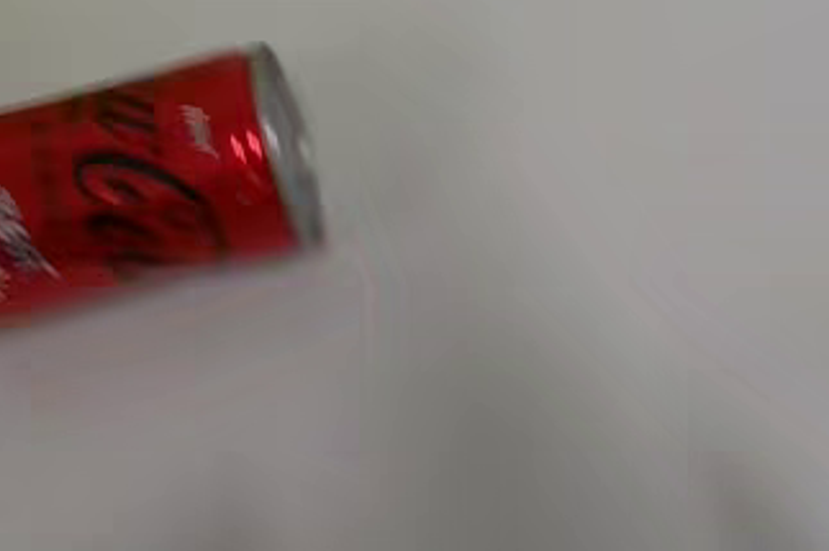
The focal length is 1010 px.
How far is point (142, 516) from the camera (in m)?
0.245
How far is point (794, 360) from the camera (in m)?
0.245
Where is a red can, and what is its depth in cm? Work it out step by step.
Pixel: (8, 216)
Edge pixels: (61, 99), (107, 291)
Apparent size = sqrt((107 - 61)^2 + (291 - 99)^2) = 197 px
Physical size ≈ 4.6 cm
Distance from the camera = focal length * physical size / apparent size = 1010 * 4.6 / 197 = 23.6 cm
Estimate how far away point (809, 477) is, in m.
0.234
